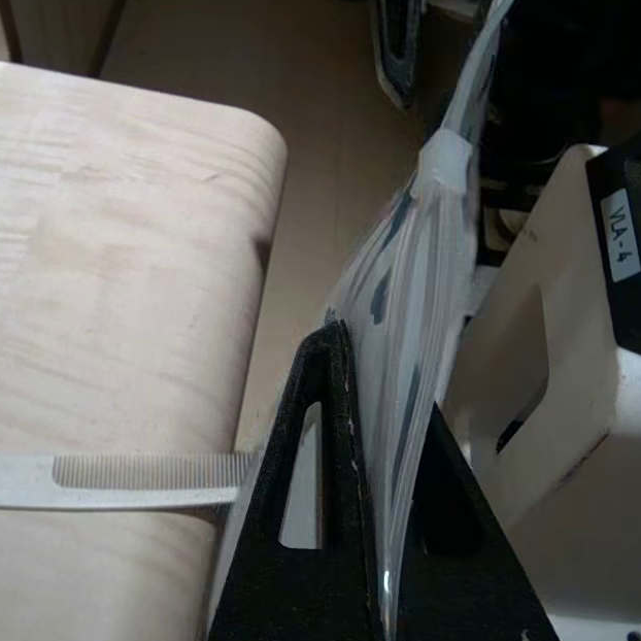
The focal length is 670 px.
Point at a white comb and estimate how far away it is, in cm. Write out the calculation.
Pixel: (9, 481)
Endpoints: (78, 455), (79, 509)
Apparent size = √((79 - 78)² + (509 - 455)²) = 54 px
Actual size ≈ 2.5 cm
Distance = focal length · actual size / apparent size = 670 · 2.5 / 54 = 31.0 cm
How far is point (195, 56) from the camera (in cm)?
160.6
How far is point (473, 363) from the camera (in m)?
0.394
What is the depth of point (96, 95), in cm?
43.6
